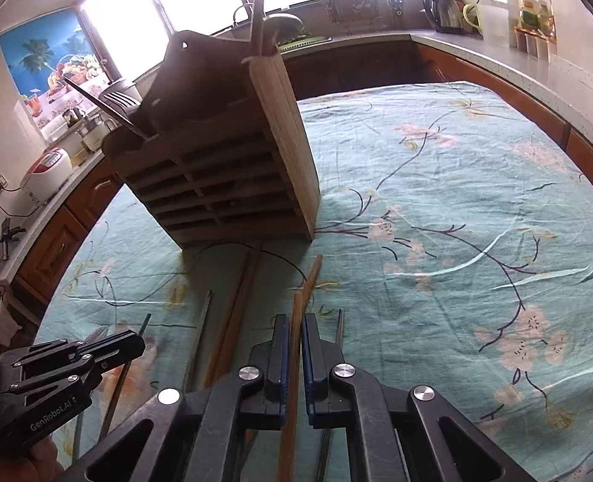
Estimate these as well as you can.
What depth does the camera see pixel (99, 408) at? (in cm)
14.4 cm.
Pixel (299, 172) closer than pixel (483, 292)? True or false?
False.
Next, the distance between pixel (107, 251) and pixel (99, 408). (in cm)
23.9 cm.
Please report the distance between the lens and pixel (107, 251). (in cm)
31.2 cm.
Is pixel (435, 346) more than 7.3 cm from where the picture was taken? True or false?
True.
Seen from the camera, which is farther off, pixel (332, 75) or pixel (463, 308)?
Pixel (332, 75).
